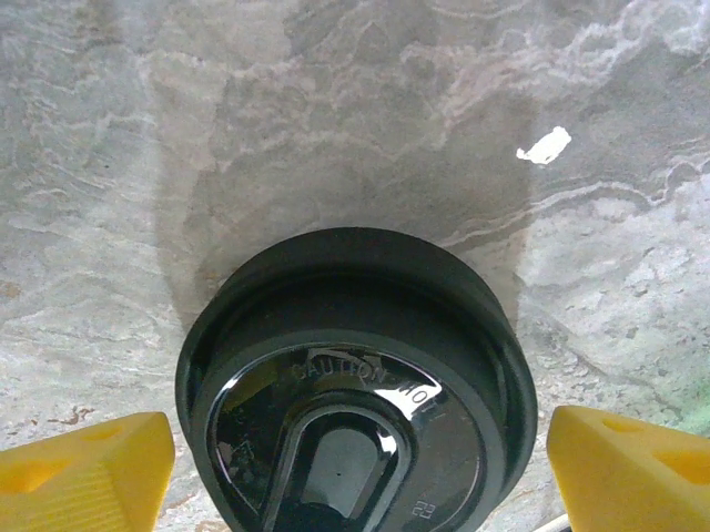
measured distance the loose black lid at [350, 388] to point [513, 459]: 0.049 m
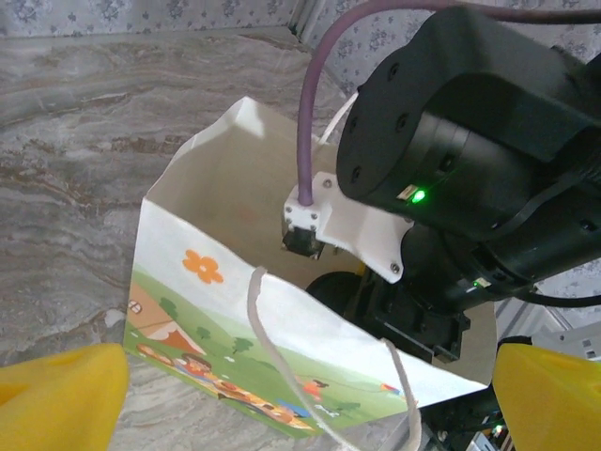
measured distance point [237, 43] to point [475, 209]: 0.714 m
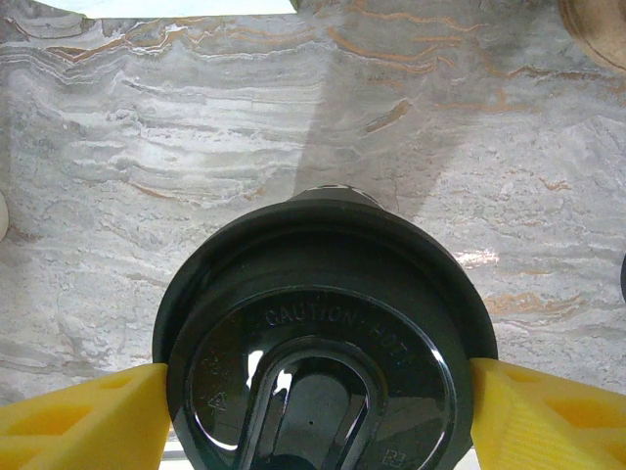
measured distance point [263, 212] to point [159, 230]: 0.159 m
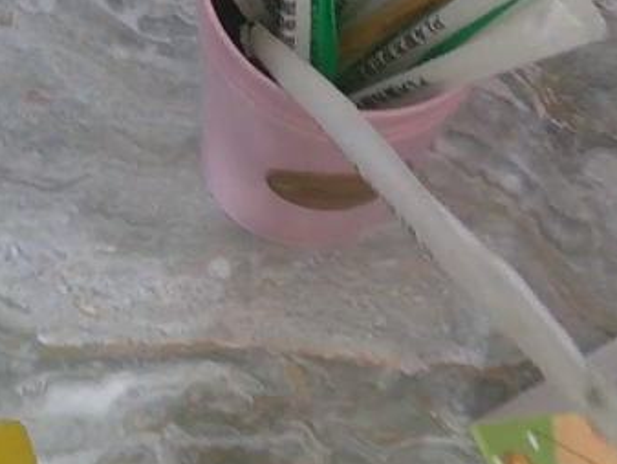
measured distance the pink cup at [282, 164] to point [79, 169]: 0.141 m
